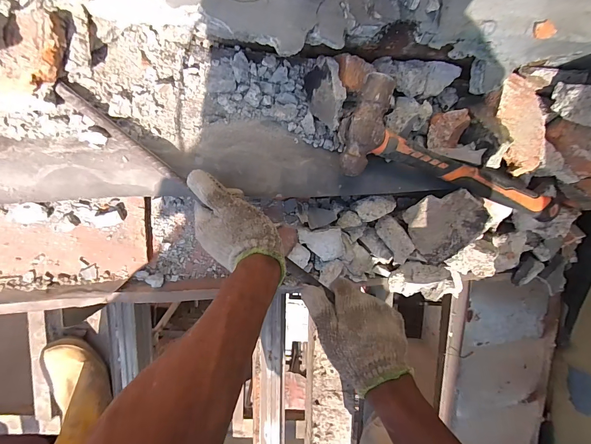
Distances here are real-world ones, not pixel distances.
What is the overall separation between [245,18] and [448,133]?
30.2cm

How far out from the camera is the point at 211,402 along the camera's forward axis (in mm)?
233

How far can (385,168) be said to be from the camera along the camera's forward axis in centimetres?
45.1

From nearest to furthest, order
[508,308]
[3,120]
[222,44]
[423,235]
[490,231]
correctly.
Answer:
[3,120] → [222,44] → [423,235] → [490,231] → [508,308]

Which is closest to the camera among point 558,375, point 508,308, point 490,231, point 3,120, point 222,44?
point 3,120

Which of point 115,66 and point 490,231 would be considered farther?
point 490,231

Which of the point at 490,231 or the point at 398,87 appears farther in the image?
the point at 490,231

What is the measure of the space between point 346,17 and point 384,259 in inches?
13.86

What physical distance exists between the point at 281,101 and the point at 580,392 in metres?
1.014

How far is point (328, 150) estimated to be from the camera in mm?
453

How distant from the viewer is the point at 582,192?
597 mm

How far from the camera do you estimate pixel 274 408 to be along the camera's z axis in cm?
58.3

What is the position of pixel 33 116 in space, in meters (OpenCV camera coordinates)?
(-0.274, -0.110, 0.341)

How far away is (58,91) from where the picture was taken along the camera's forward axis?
33.7 centimetres

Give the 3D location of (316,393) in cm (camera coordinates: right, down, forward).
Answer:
(5.3, 43.1, 82.1)

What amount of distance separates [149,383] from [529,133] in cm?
56.0

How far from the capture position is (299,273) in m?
0.401

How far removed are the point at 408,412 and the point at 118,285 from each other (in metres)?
0.380

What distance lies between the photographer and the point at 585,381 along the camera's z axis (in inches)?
31.28

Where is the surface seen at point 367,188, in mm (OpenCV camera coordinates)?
(100, -47, 456)

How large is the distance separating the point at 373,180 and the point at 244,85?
0.212 m

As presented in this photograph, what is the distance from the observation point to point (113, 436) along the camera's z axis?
18.8 centimetres

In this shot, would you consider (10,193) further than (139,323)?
No
